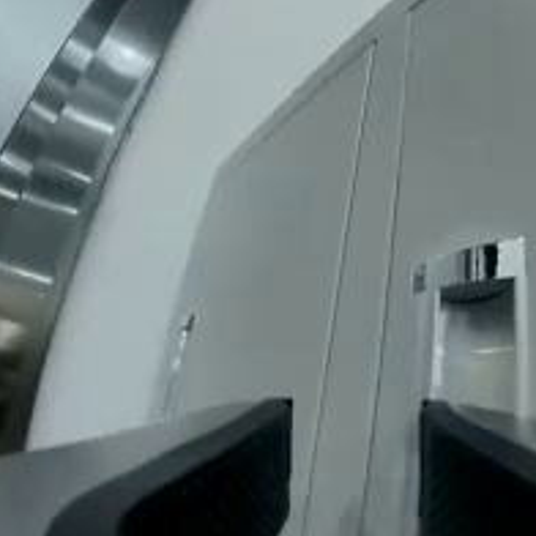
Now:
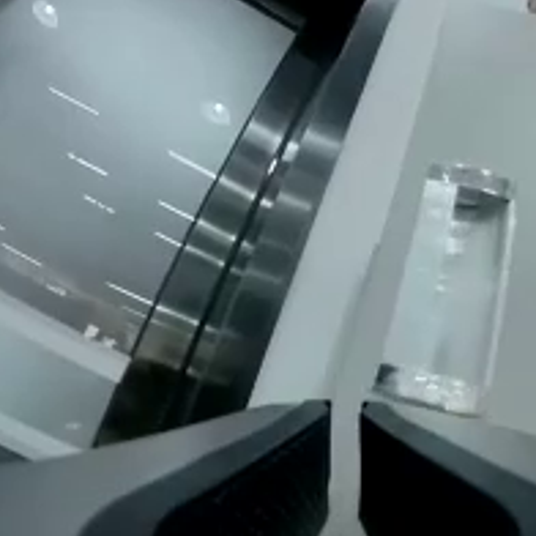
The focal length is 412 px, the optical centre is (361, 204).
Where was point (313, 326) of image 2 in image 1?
[129, 296]
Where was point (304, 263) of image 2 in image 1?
[113, 202]
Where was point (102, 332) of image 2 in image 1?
out of view
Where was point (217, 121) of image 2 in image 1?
[31, 40]
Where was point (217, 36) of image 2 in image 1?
out of view
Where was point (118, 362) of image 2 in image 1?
out of view
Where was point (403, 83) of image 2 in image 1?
out of view
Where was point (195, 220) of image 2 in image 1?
out of view
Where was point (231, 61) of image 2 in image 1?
out of view
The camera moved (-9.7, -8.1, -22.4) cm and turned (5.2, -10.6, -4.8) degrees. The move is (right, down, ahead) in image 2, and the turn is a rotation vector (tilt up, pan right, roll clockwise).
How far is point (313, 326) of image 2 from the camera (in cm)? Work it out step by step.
Same point in image 1: (129, 296)
Lens distortion: too large to triangulate
Estimated depth ≈ 64.6 cm
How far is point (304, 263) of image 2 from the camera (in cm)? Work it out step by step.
Same point in image 1: (113, 202)
Lens distortion: too large to triangulate
Estimated depth ≈ 67.7 cm
